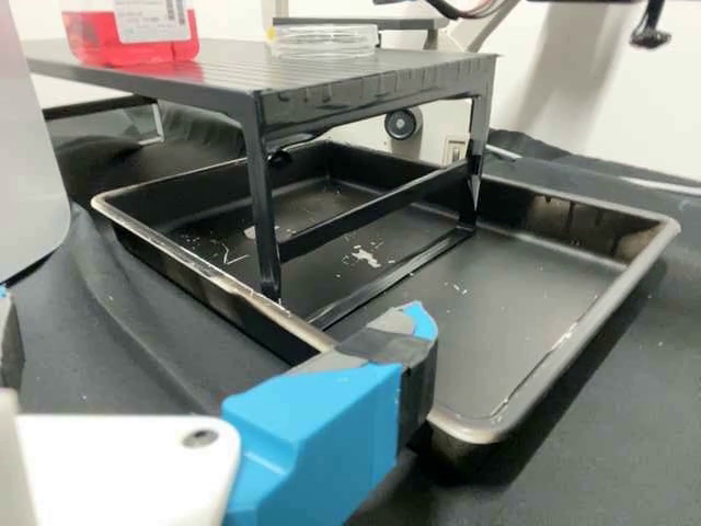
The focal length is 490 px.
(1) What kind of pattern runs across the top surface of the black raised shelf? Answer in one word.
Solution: Ridges
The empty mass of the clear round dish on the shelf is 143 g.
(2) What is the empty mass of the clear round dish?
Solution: The clear round dish has an empty mass of 143 g.
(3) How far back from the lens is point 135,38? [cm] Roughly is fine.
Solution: 32 centimeters.
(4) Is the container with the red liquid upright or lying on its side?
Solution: Standing upright
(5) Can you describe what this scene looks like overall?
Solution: A black shelf with legs stands in a worn, shallow black tray on dark cloth. On the shelf are a clear container with red liquid and a white label, and a clear round dish. A blue and grey gripper finger reaches in from the bottom of the view, and the wall behind is pale.
